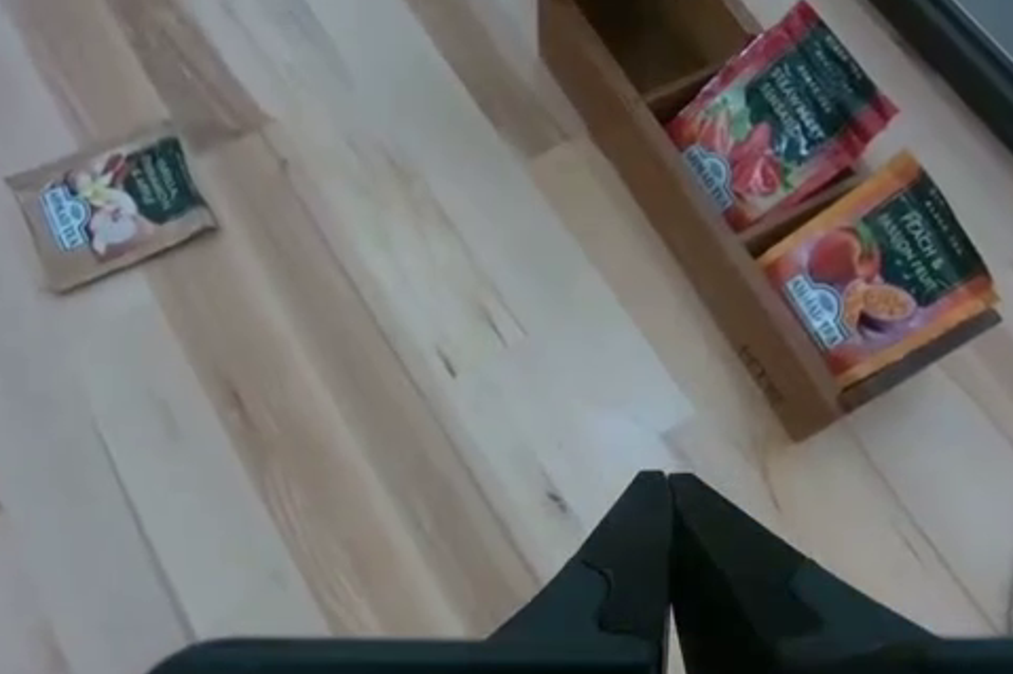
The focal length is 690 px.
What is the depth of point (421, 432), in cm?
29.5
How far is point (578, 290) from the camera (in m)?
0.321
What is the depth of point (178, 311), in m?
0.304
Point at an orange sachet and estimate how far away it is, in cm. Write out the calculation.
Pixel: (874, 260)
Edge pixels: (834, 203), (929, 361)
Span in the image = √((929 − 834)² + (361 − 203)²) = 184 px
Actual span ≈ 7.2 cm
Depth = focal length × actual span / span in the image = 690 × 7.2 / 184 = 27.0 cm
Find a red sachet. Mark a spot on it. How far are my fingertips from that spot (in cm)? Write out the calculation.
Where the fingertips would meet: at (668, 495), depth ≈ 10.9 cm
Red sachet: at (779, 110), depth ≈ 28.5 cm
Ahead = object depth − fingertip depth = 28.5 − 10.9 = 17.6 cm
Right of the fingertips ≈ 6.3 cm
Down from the fingertips ≈ -13.0 cm
Straight-line distance = √(ahead² + right² + down²) = √(17.6² + 6.3² + (-13.0)²) = 22.8 cm
